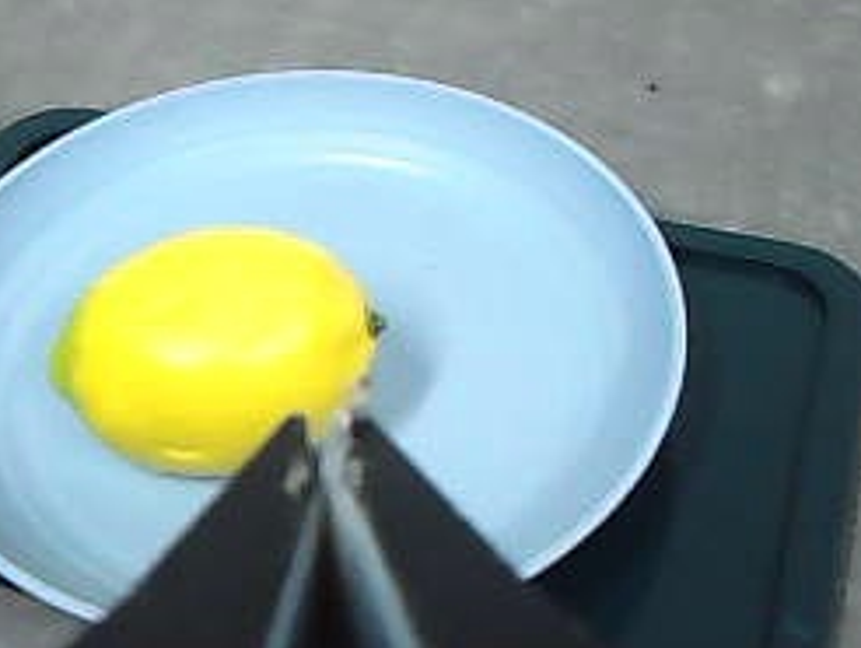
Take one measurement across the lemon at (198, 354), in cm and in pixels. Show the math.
Actual size ≈ 7.2 cm
Edge pixels: (82, 413), (354, 276)
Size in the image = √((354 - 82)² + (413 - 276)²) = 305 px
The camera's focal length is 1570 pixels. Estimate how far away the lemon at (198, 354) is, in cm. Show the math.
Depth = focal length · actual size / size in the image = 1570 · 7.2 / 305 = 37.1 cm
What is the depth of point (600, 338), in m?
0.407
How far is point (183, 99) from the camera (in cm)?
47.2
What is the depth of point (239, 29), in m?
0.554
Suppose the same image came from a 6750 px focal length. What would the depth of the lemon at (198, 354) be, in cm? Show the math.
Depth = focal length · actual size / size in the image = 6750 · 7.2 / 305 = 159.3 cm
